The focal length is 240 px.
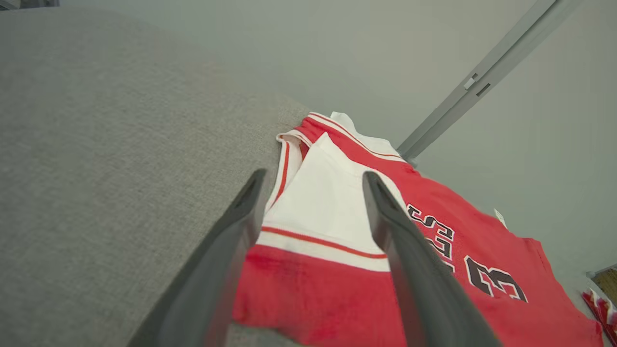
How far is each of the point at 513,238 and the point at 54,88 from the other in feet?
1.754

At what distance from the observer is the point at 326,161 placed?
0.686ft

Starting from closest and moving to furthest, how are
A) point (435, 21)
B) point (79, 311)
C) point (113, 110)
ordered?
1. point (79, 311)
2. point (113, 110)
3. point (435, 21)

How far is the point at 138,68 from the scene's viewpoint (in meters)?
0.207

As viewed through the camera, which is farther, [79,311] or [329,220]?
[329,220]

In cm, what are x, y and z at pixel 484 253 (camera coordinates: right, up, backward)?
(19.2, -9.8, -25.1)

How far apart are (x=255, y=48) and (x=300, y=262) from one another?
1.717 feet

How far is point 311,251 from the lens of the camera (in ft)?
0.466

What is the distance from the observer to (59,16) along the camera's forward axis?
0.715 feet

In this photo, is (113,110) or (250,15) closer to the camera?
(113,110)

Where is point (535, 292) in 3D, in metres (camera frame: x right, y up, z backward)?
(0.258, -0.147, -0.252)

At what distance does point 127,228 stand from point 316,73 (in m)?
0.507

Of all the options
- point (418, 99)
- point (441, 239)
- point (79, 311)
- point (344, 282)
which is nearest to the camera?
point (79, 311)

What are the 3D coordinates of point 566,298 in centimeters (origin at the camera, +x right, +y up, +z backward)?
(33.1, -17.3, -27.8)

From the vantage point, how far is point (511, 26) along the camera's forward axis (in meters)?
0.442

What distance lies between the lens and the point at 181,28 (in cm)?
52.4

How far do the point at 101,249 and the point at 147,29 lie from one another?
0.884 feet

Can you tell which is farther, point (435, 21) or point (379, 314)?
point (435, 21)

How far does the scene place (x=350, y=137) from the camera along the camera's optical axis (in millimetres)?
277

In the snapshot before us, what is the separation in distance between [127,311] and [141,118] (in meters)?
0.129

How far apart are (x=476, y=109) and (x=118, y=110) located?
2.185ft

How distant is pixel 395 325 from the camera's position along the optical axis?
0.144 m

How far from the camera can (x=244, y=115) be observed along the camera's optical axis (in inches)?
8.98
